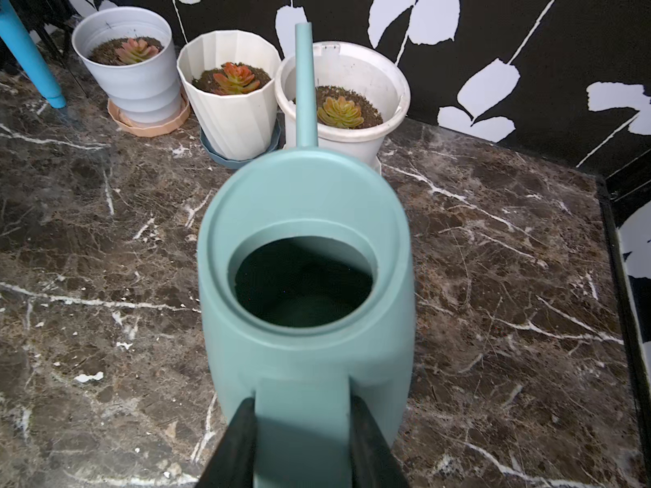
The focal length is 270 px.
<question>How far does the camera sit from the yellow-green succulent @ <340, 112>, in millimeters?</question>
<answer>~364 mm</answer>
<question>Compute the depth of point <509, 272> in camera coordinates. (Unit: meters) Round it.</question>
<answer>~0.44 m</answer>
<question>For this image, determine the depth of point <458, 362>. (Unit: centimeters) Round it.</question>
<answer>~37 cm</answer>
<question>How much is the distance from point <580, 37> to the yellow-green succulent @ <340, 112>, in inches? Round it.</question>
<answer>~15 in</answer>
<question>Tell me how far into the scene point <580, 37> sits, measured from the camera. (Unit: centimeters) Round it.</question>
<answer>~44 cm</answer>
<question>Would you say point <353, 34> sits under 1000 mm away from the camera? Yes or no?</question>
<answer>Yes</answer>
